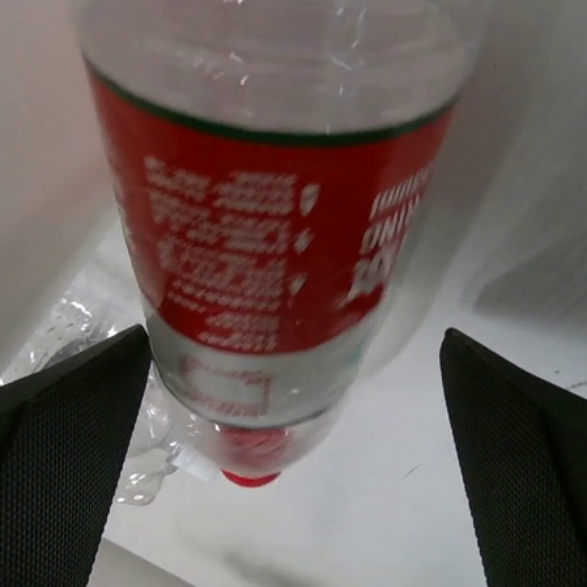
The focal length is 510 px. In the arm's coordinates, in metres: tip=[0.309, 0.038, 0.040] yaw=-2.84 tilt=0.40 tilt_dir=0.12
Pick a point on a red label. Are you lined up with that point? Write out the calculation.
Red label: pixel (266, 237)
Going straight down, the gripper lands at: (295, 337)
Offset right in the image ≈ 0.008 m, after correcting for the viewing angle (in raw pixels, the point is left of the landing spot)
Offset up in the image ≈ 0.062 m
Image right, in the arm's axes = (cos(yaw), sin(yaw)) = (cos(-2.84), sin(-2.84)) = (-0.955, -0.297)
Image up, in the arm's axes = (-sin(yaw), cos(yaw)) = (0.297, -0.955)
Move = offset right × image right + offset up × image up = 0.008 × (-0.955, -0.297) + 0.062 × (0.297, -0.955) = (0.011, -0.062) m
New position = tip + move = (0.309, 0.038) + (0.011, -0.062) = (0.320, -0.024) m
Distance to move = √(0.011² + (-0.062)²) = 0.063 m
Lined up (within 0.02 m)? 0.063 ≥ 0.02, so no
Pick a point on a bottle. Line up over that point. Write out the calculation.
Bottle: pixel (247, 201)
Going straight down, the gripper lands at: (295, 337)
Offset right in the image ≈ 0.005 m, after correcting for the viewing angle (in raw pixels, the point is left of the landing spot)
Offset up in the image ≈ 0.070 m
Image right, in the arm's axes = (cos(yaw), sin(yaw)) = (cos(-2.84), sin(-2.84)) = (-0.955, -0.297)
Image up, in the arm's axes = (-sin(yaw), cos(yaw)) = (0.297, -0.955)
Move = offset right × image right + offset up × image up = 0.005 × (-0.955, -0.297) + 0.070 × (0.297, -0.955) = (0.016, -0.068) m
New position = tip + move = (0.309, 0.038) + (0.016, -0.068) = (0.325, -0.030) m
Distance to move = √(0.016² + (-0.068)²) = 0.070 m
Already lined up (within 0.02 m)? 0.070 ≥ 0.02, so no
